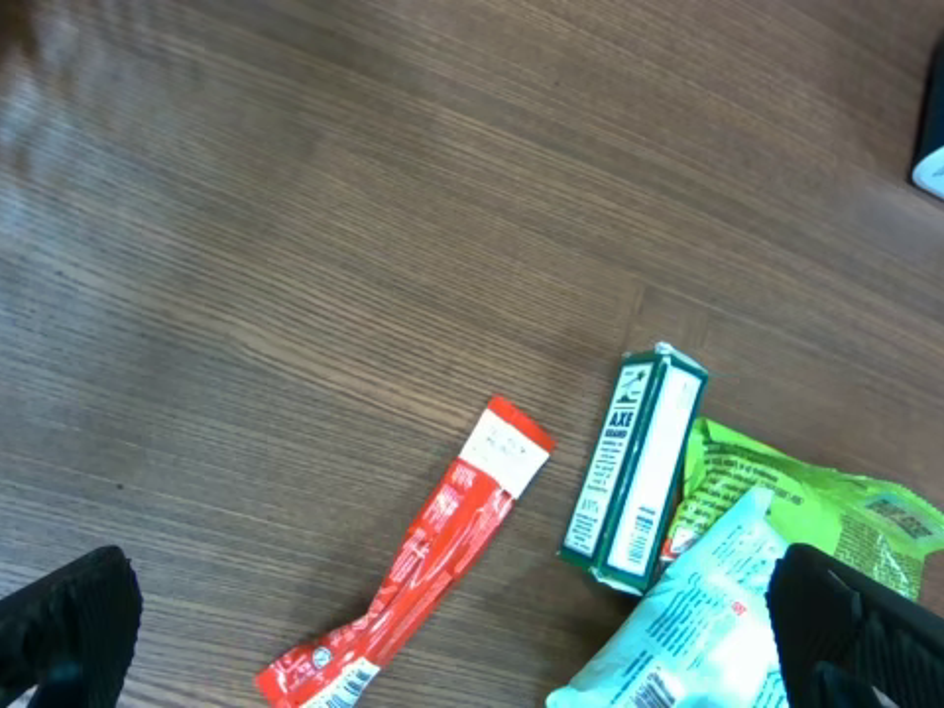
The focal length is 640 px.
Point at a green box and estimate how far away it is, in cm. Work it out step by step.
Position in the image: (620, 520)
Endpoints: (601, 581), (677, 351)
Size in the image = √((677 - 601)² + (581 - 351)²) = 242 px
Physical size ≈ 9.7 cm
Depth = focal length · physical size / size in the image = 640 · 9.7 / 242 = 25.7 cm
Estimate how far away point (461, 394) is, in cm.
27.3
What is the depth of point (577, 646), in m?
0.275
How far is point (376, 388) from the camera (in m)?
0.264
